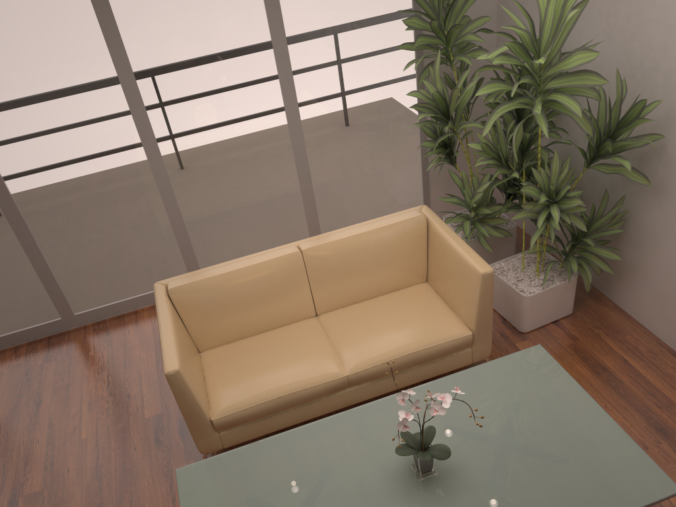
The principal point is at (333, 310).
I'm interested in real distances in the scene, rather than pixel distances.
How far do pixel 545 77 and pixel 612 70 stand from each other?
79cm

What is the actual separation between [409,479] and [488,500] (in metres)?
0.32

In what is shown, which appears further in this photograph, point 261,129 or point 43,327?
point 43,327

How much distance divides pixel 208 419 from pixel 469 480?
1.40 m

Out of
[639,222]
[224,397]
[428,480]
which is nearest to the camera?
[428,480]

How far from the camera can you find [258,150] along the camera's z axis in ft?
13.9

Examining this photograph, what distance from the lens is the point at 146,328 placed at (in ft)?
14.6

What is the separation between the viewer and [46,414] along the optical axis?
386cm

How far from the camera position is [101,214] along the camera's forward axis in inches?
164

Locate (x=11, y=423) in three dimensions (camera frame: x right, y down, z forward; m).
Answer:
(-2.12, 0.75, 3.84)

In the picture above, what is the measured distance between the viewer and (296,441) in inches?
105

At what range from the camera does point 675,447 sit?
9.85 feet

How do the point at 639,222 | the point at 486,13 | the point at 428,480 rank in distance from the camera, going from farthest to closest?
the point at 486,13
the point at 639,222
the point at 428,480

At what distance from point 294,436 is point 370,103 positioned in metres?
2.71

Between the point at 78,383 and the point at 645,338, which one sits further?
the point at 78,383

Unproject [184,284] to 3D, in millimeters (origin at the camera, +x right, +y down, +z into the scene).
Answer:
(-851, -148, 3322)

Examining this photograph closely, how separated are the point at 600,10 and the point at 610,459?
8.18 ft

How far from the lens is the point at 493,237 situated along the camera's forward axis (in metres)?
4.28

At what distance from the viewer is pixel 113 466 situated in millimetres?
3429

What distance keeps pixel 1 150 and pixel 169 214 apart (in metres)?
1.13

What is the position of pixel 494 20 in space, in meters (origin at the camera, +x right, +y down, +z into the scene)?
(1.18, -2.12, 4.27)

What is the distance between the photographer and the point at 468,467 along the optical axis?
2.42m

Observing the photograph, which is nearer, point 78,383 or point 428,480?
point 428,480
